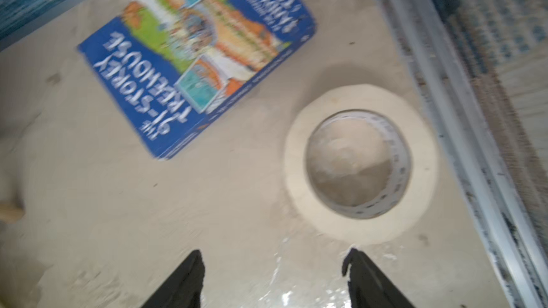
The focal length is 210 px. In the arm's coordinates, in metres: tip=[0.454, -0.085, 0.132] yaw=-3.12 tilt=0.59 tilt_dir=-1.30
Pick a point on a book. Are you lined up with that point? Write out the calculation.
Book: pixel (200, 51)
Spot straight below the gripper: (296, 212)
Offset right in the image ≈ -0.090 m
Offset up in the image ≈ 0.143 m
Image right, in the arm's axes = (cos(yaw), sin(yaw)) = (cos(-3.12), sin(-3.12)) = (-1.000, -0.022)
Image up, in the arm's axes = (-sin(yaw), cos(yaw)) = (0.022, -1.000)
Move = offset right · image right + offset up · image up = -0.090 · (-1.000, -0.022) + 0.143 · (0.022, -1.000) = (0.093, -0.141) m
Target = tip + move = (0.454, -0.085) + (0.093, -0.141) = (0.547, -0.226) m
Distance to move = √(0.093² + (-0.141)²) = 0.169 m
Lined up (within 0.02 m)? 0.169 ≥ 0.02, so no
